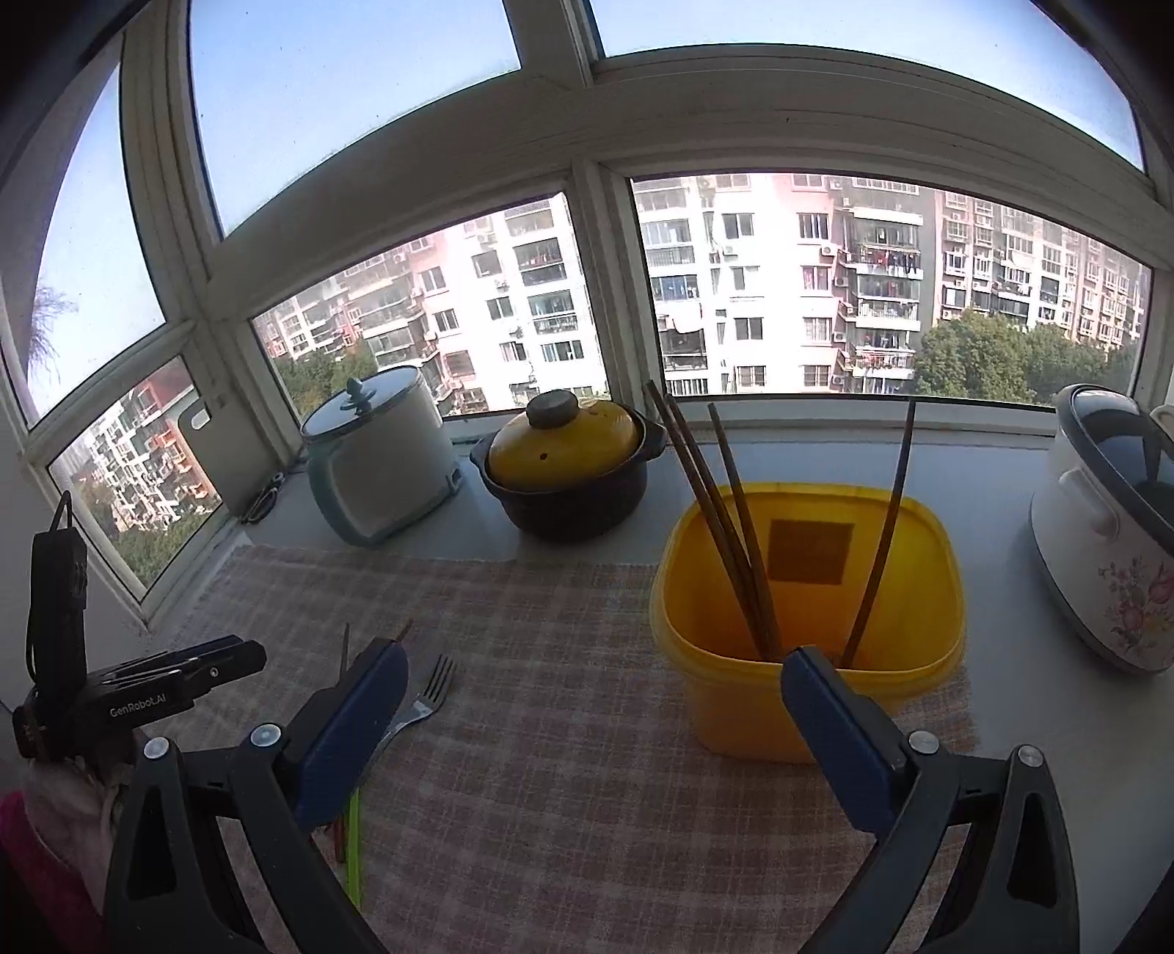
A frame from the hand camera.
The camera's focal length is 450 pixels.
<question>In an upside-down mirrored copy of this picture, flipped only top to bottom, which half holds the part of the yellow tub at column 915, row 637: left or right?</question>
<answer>right</answer>
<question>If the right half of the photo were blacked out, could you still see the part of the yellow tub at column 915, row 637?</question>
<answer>no</answer>
